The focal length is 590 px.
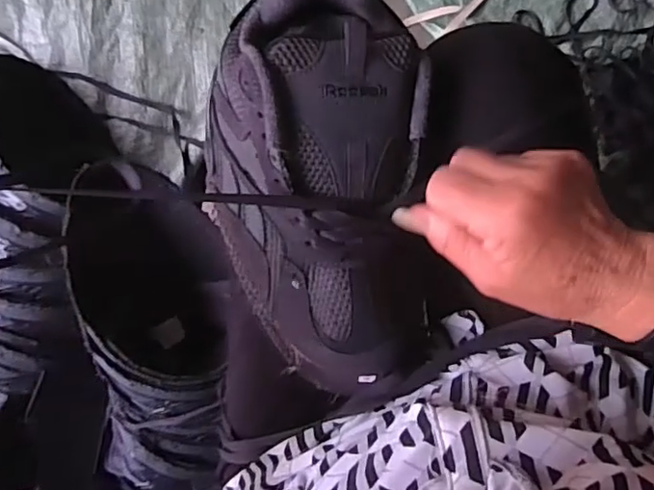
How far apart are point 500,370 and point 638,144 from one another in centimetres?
47.2

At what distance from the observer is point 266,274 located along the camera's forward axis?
14.23 inches

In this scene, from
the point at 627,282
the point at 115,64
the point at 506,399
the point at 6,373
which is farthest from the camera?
the point at 115,64

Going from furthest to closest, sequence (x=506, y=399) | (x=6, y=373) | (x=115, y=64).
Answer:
(x=115, y=64) > (x=6, y=373) > (x=506, y=399)

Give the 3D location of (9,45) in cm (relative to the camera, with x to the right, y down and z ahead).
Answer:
(-37.9, -24.4, 78.1)

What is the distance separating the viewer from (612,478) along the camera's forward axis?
24.1cm

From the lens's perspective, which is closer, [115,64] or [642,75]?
[642,75]

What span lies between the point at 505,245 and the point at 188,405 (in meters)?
0.415

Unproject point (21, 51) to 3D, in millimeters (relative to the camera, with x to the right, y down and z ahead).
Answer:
(-366, -238, 783)

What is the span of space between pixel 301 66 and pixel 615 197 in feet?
1.720

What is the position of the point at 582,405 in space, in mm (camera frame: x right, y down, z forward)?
(157, 98, 340)

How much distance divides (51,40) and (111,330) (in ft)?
1.284

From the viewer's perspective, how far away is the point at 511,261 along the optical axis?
272 millimetres

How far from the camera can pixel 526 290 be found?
28.0 cm

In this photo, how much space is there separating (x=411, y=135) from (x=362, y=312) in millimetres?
105

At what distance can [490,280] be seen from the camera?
29.0 centimetres

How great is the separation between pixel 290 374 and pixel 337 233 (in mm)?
102

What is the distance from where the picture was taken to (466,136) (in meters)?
0.333

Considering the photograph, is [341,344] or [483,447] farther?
[341,344]

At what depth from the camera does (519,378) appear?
1.118 ft

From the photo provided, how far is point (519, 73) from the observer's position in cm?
34.6

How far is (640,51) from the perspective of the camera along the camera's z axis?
2.263 feet

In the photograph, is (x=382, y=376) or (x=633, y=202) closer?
(x=382, y=376)
